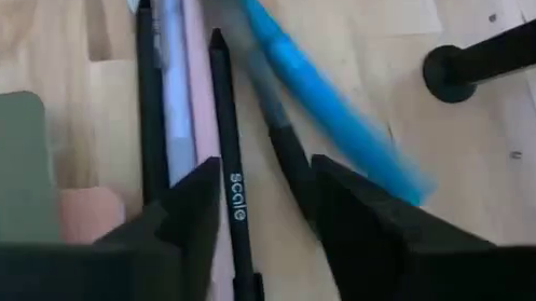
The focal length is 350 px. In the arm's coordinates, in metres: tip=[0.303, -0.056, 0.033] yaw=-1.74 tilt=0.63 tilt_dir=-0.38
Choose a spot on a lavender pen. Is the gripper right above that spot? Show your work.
Lavender pen: pixel (176, 81)
Going straight down, the gripper lands at: (244, 176)
Error right in the image ≈ -0.030 m
Error up in the image ≈ 0.037 m
Image right, in the arm's axes = (cos(yaw), sin(yaw)) = (cos(-1.74), sin(-1.74)) = (-0.168, -0.986)
Image up, in the arm's axes = (-sin(yaw), cos(yaw)) = (0.986, -0.168)
Move = error right × image right + error up × image up = -0.030 × (-0.168, -0.986) + 0.037 × (0.986, -0.168) = (0.042, 0.023) m
Goal = tip + move = (0.303, -0.056) + (0.042, 0.023) = (0.345, -0.033) m
Length of the move = √(0.042² + 0.023²) = 0.048 m
Lined up (within 0.02 m)? 0.048 ≥ 0.02, so no
